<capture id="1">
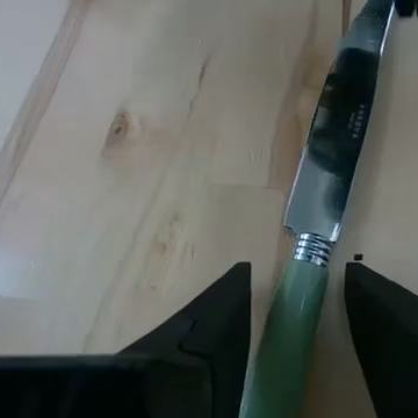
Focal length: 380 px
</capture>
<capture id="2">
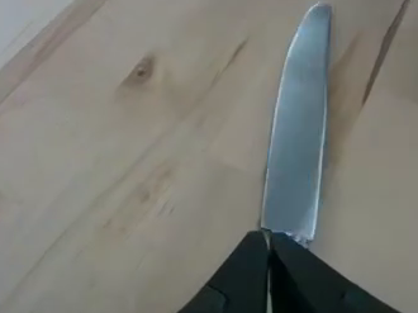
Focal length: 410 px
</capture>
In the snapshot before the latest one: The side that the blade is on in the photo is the right.
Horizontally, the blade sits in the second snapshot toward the right.
